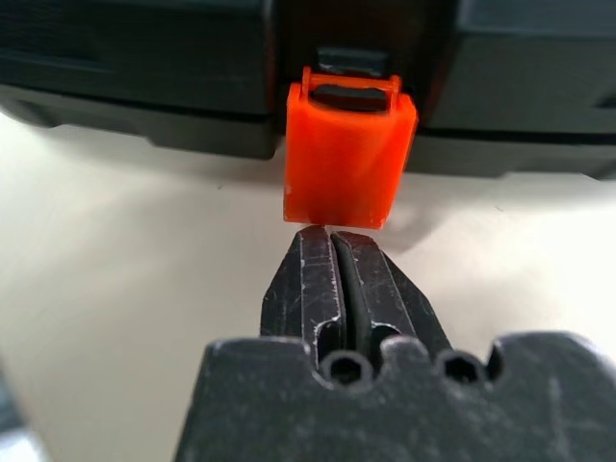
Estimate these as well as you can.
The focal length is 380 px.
Tell me if the orange latch is wider than 6.9 cm. True or false? false
